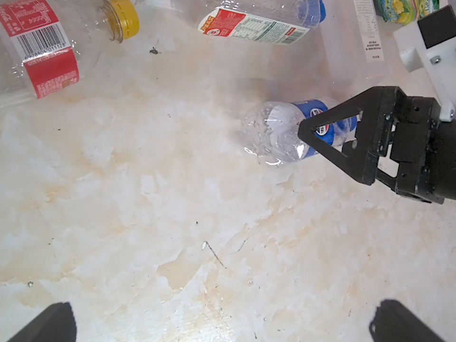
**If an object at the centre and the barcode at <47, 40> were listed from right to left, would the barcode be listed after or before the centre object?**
after

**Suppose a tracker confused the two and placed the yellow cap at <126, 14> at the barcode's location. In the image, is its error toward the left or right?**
left

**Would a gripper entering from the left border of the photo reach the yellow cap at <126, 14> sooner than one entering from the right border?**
yes

